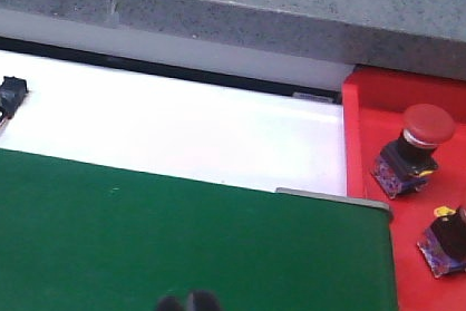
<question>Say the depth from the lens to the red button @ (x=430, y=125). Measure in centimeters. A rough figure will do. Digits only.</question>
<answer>40</answer>
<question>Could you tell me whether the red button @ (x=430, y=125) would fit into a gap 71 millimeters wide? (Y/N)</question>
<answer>Y</answer>
